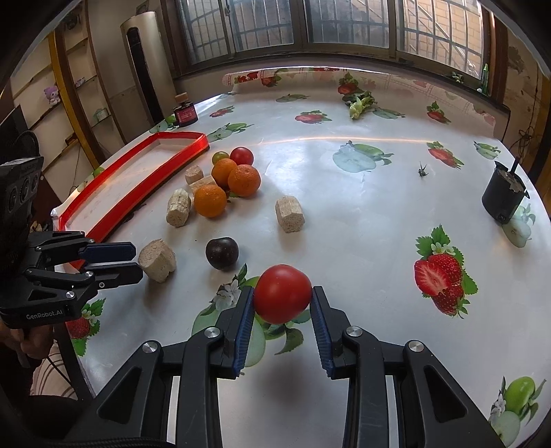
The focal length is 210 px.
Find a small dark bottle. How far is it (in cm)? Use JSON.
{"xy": [186, 112], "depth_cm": 44.4}
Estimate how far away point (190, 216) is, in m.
0.228
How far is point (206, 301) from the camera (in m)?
0.161
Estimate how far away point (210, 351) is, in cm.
6.5
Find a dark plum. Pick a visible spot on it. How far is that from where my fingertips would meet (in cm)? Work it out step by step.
Where the fingertips would meet: pixel (282, 295), depth ~ 12.9 cm
Dark plum: pixel (222, 252), depth ~ 16.5 cm
Forward = object depth - fingertip depth = 16.5 - 12.9 = 3.6 cm
Right of the fingertips ~ -4.8 cm
Down from the fingertips ~ -2.4 cm
Straight-line distance = sqrt(forward**2 + right**2 + down**2) = sqrt(3.6**2 + (-4.8)**2 + (-2.4)**2) = 6.5 cm
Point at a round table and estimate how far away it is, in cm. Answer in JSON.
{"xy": [362, 214], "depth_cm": 20.2}
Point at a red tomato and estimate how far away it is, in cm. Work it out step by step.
Position in the image: (282, 293)
Edges: (263, 320), (299, 270)
Size in pixels = sqrt((299 - 263)**2 + (320 - 270)**2) = 62 px
Actual size ~ 3.3 cm
Distance from the camera = focal length * actual size / size in pixels = 210 * 3.3 / 62 = 11.2 cm
